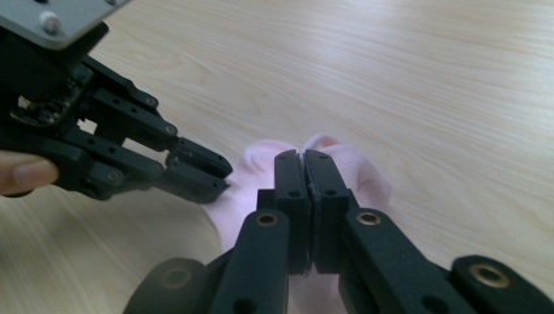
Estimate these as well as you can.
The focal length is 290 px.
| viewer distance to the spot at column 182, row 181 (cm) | 17 |
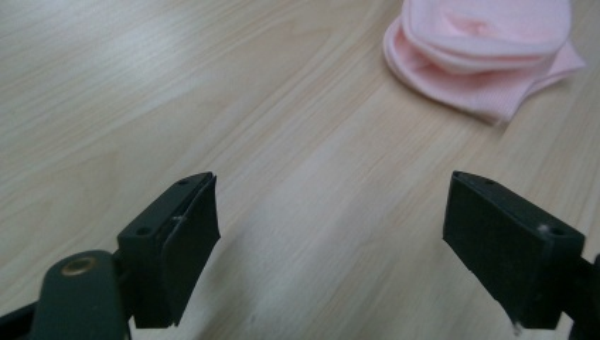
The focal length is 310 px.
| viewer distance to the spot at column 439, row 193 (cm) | 13 |
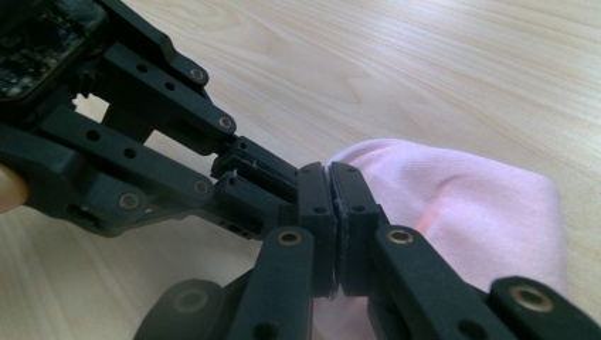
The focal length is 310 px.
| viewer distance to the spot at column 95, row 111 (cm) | 21 |
